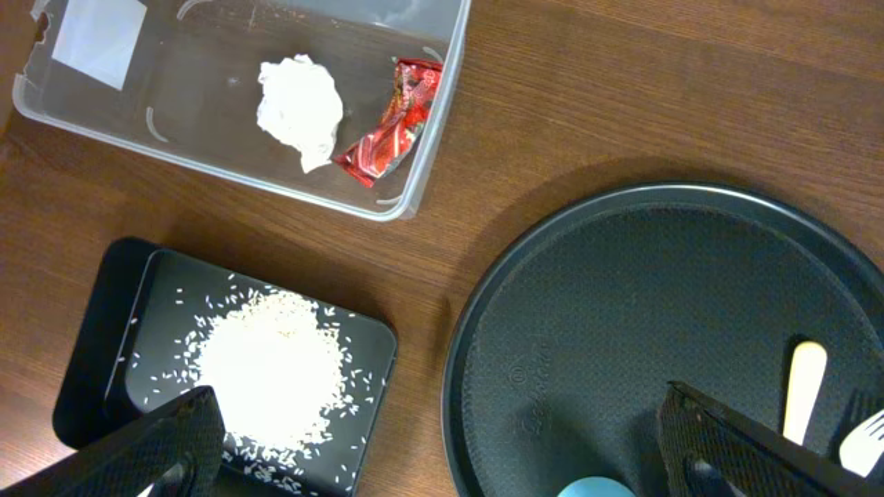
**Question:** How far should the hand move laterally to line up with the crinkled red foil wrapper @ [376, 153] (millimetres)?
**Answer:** left: 55 millimetres

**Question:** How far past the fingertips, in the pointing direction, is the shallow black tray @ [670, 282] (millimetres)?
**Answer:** 245 millimetres

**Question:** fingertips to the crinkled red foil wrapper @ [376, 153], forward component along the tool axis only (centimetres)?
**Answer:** 29.5 centimetres

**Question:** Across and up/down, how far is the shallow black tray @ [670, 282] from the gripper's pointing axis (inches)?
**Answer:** right: 7.3 inches; down: 4.4 inches

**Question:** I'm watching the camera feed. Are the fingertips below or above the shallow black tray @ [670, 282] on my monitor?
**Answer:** below

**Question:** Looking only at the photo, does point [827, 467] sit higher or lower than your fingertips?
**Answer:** lower

